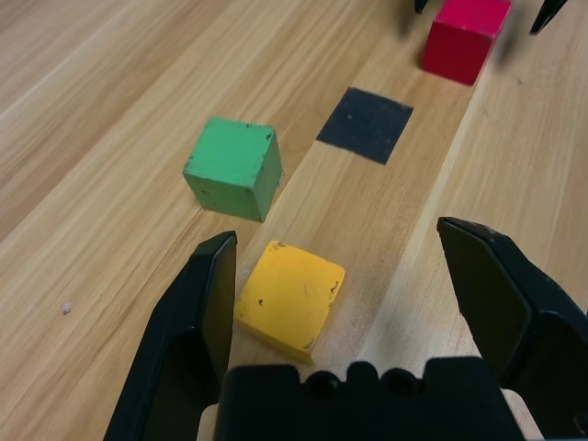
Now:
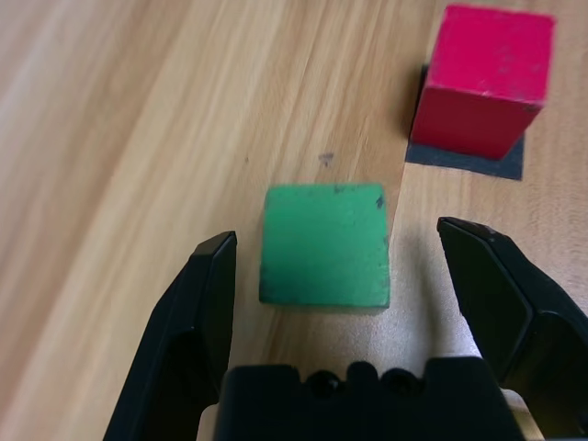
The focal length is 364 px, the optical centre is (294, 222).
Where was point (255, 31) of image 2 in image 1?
[248, 45]
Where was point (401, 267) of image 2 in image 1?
[291, 198]
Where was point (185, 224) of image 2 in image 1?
[163, 149]
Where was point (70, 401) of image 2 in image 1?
[56, 234]
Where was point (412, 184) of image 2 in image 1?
[316, 152]
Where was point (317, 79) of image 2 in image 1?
[278, 80]
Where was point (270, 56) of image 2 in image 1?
[252, 61]
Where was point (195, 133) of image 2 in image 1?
[188, 97]
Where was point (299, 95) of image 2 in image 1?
[263, 87]
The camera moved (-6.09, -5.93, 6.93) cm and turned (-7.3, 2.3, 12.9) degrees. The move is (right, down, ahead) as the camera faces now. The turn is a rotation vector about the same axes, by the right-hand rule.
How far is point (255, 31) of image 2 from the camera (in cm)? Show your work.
Match in image 1: (248, 45)
Lens distortion: small
With the camera's turn undone = (248, 45) rotated by (7.3, -2.3, -12.9) degrees = (182, 0)
Disparity in x = 182 − 255 = -73 px
Pixels from centre = 182 − 294 = -112 px
Depth = (focal length × move right − pixels from centre × move ahead) / disparity = (364 × (-6.09) − (-112) × 6.93) / (-73) = (-2216.76 − (-776.16)) / (-73) = -1440.6 / (-73) = 19.7 cm
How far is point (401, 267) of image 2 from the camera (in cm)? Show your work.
Match in image 1: (291, 198)
Lens distortion: small
With the camera's turn undone = (291, 198) rotated by (7.3, -2.3, -12.9) degrees = (266, 154)
Disparity in x = 266 − 401 = -135 px
Pixels from centre = 266 − 294 = -28 px
Depth = (focal length × move right − pixels from centre × move ahead) / disparity = (364 × (-6.09) − (-28) × 6.93) / (-135) = (-2216.76 − (-194.04)) / (-135) = -2022.72 / (-135) = 15.0 cm
